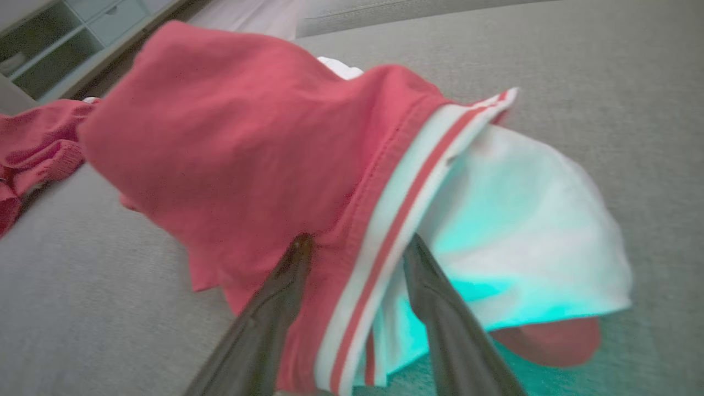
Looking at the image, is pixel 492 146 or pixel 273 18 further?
pixel 273 18

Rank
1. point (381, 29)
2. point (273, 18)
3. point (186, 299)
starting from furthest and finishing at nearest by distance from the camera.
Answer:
point (273, 18) → point (381, 29) → point (186, 299)

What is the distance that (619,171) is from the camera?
117mm

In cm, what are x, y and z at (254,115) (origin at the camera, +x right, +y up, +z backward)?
(-3.3, 3.5, -9.0)

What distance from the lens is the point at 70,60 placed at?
5.203ft

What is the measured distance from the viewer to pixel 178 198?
9.6 centimetres

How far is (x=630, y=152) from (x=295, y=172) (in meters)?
0.152

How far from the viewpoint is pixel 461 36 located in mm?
218

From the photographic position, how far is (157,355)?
5.63 inches

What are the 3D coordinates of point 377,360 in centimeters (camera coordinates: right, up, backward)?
(0.9, -5.1, -9.9)

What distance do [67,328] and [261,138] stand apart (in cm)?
21.3

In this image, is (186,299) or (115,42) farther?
(115,42)

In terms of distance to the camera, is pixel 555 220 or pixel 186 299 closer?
pixel 555 220

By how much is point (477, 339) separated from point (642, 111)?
0.517 feet

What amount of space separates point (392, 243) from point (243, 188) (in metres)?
0.056

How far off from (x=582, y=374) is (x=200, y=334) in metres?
0.166

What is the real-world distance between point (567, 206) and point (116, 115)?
153mm

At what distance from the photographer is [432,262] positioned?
0.086 m

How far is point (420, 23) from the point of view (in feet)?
0.837

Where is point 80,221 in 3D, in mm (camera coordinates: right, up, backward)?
(-240, -1, -231)

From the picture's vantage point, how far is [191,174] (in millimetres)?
92

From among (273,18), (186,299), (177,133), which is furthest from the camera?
(273,18)

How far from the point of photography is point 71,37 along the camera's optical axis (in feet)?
5.008
